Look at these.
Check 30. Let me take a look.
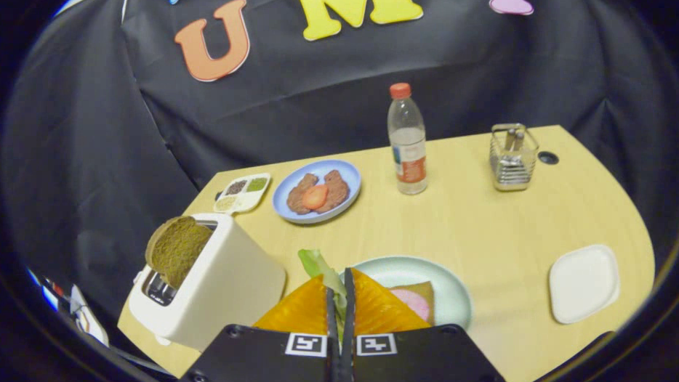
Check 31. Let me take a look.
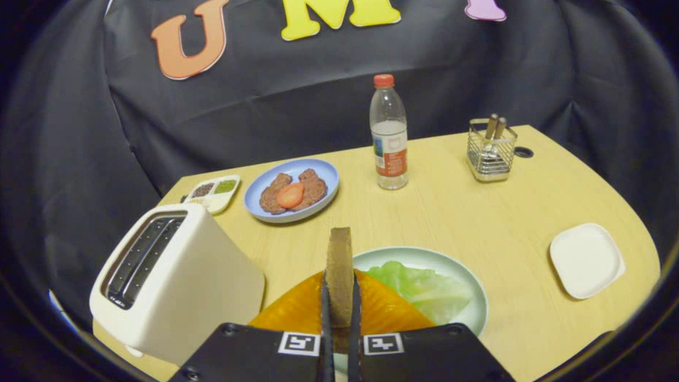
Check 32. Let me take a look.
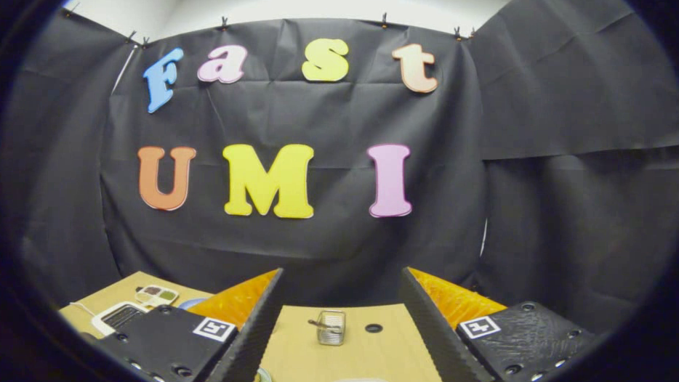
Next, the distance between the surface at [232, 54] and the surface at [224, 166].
591 mm
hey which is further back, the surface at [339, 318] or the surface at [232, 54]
the surface at [232, 54]
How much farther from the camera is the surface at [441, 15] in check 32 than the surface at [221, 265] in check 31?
590 mm
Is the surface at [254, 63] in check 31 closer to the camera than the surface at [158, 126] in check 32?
yes
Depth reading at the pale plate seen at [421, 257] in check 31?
274 mm
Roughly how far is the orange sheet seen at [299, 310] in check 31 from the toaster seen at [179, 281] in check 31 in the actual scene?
124 mm
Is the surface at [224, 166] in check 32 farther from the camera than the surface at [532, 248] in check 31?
yes
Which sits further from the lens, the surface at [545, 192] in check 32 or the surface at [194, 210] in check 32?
the surface at [194, 210] in check 32
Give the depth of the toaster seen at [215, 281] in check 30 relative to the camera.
209 mm
